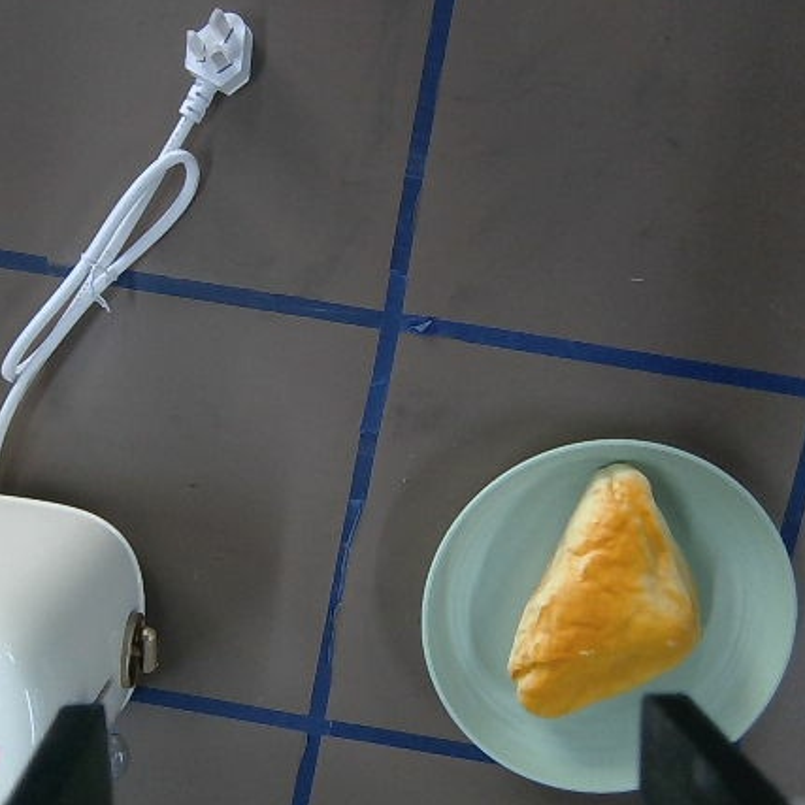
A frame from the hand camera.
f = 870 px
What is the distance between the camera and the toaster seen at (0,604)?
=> About 14.4 inches.
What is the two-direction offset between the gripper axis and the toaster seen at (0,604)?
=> Left: 5.5 inches; down: 1.8 inches.
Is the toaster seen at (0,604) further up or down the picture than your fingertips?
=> Up.
